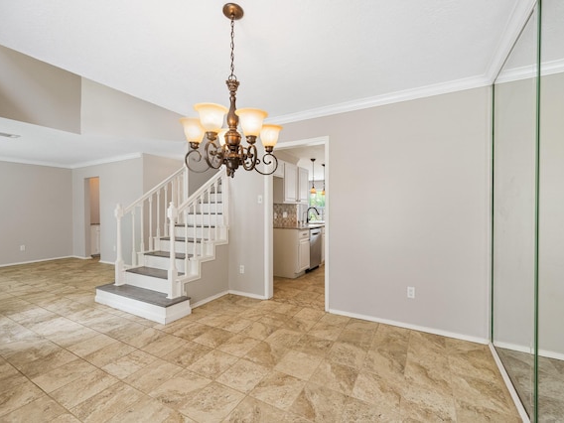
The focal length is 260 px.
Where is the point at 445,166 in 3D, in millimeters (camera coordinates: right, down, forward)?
(1621, -446, 2452)

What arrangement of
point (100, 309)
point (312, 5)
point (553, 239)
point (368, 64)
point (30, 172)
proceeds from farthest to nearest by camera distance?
point (30, 172), point (100, 309), point (368, 64), point (312, 5), point (553, 239)

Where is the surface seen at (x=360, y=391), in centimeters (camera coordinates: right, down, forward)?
(55, 123, 172)

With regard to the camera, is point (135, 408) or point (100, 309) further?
point (100, 309)

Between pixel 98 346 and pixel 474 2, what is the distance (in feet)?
12.7

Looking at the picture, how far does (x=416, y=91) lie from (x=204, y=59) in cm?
206

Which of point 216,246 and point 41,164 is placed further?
point 41,164

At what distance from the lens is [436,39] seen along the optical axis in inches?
72.0

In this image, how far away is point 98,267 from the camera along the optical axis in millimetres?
5654

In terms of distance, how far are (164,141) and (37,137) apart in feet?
5.94

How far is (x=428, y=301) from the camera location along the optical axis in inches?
99.8

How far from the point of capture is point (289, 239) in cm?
461

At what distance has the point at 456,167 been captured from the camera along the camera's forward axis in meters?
2.41

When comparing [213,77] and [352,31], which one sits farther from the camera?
[213,77]

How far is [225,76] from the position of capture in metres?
2.47

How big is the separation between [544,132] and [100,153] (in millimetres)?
6606

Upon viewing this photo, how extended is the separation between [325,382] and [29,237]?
295 inches

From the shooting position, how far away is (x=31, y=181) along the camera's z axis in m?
6.16

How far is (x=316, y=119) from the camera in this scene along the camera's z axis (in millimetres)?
3185

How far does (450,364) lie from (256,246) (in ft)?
8.17

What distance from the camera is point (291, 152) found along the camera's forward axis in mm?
5235

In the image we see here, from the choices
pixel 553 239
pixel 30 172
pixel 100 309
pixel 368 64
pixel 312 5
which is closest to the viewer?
pixel 553 239

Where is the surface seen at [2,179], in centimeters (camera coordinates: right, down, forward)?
(-598, -69, 576)
